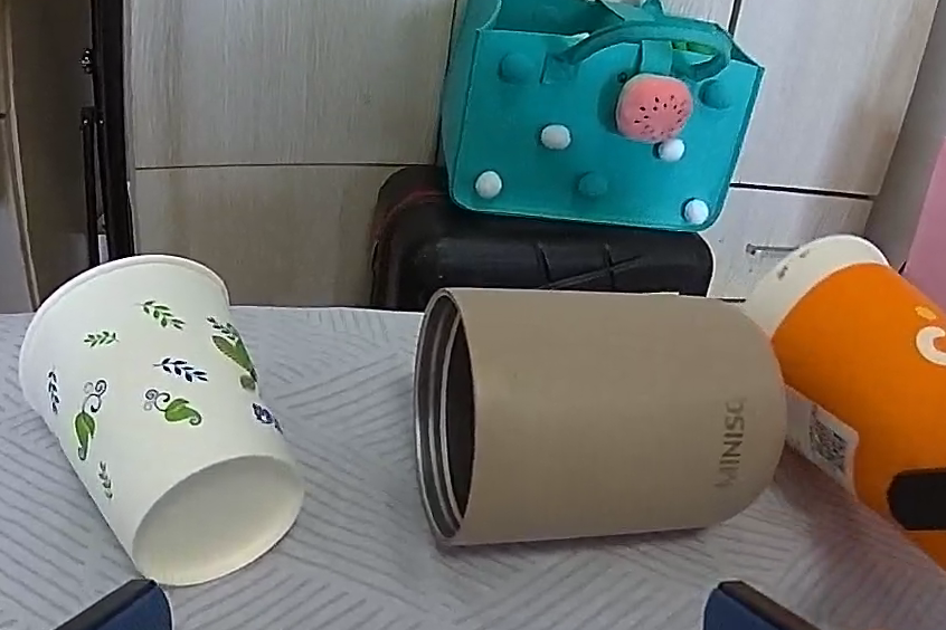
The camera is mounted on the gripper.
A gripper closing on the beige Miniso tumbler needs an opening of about 7 cm.
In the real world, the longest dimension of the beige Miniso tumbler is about 12 cm.
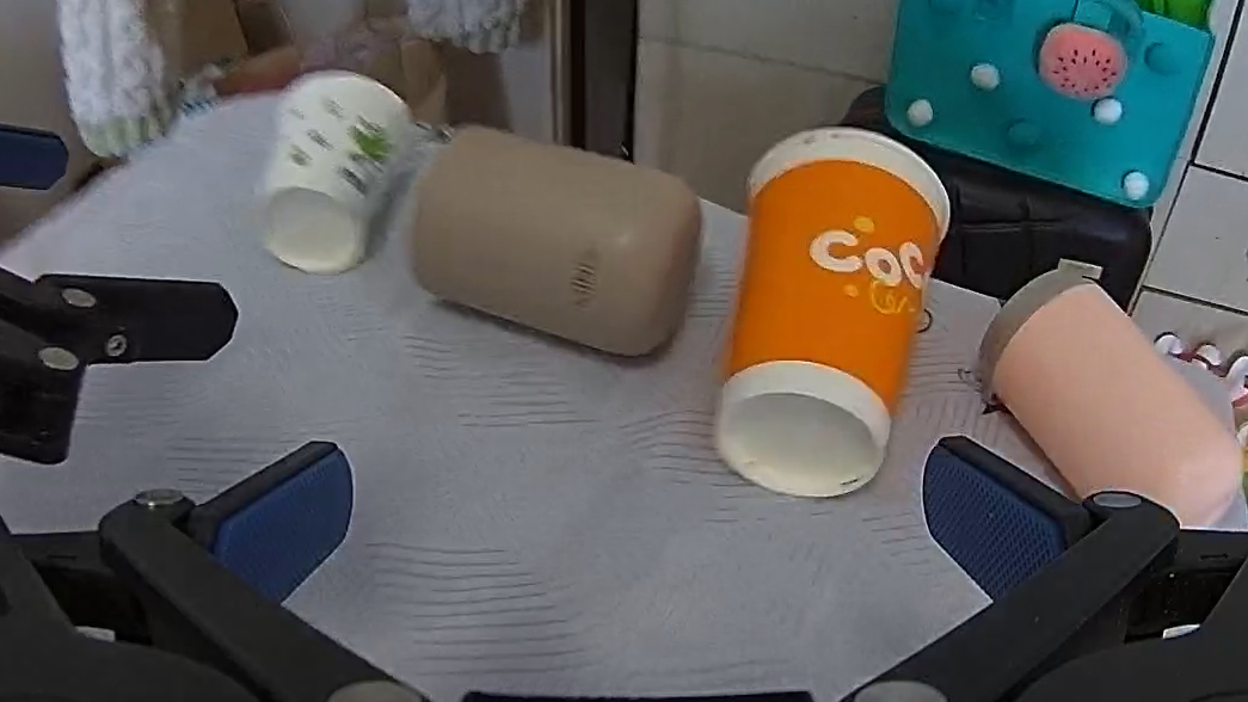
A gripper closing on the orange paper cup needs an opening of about 7 cm.
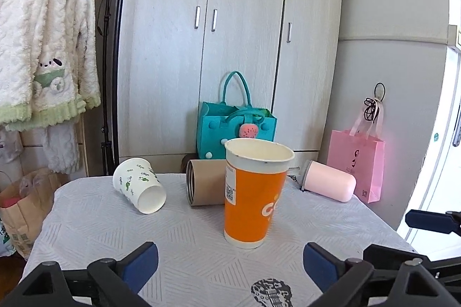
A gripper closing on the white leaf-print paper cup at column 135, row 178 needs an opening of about 6 cm.
